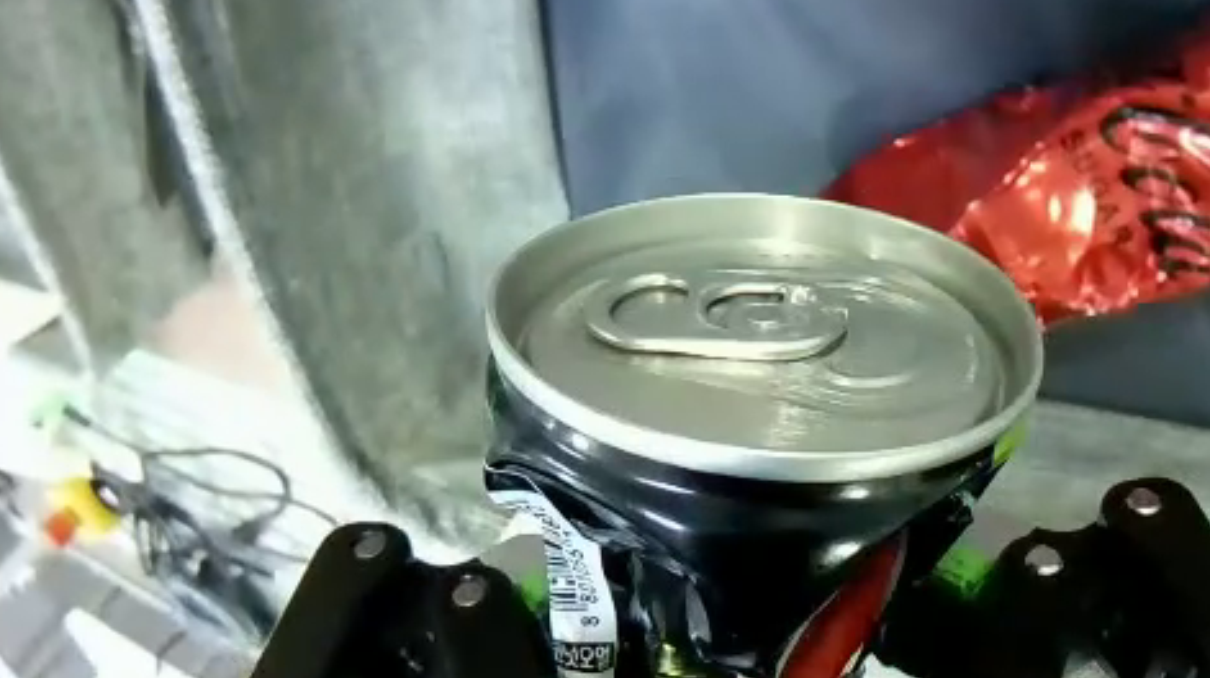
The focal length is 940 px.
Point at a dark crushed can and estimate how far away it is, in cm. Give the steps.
Location: (746, 389)
Endpoints: (540, 523), (1039, 345)
Size in the image = sqrt((1039 - 540)^2 + (523 - 345)^2) = 530 px
Physical size: about 7.2 cm
Distance from the camera = focal length * physical size / size in the image = 940 * 7.2 / 530 = 12.8 cm
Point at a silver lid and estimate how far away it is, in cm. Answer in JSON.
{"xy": [774, 337], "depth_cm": 12.9}
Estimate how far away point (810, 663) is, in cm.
10.6
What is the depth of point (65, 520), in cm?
79.1
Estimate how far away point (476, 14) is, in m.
0.23
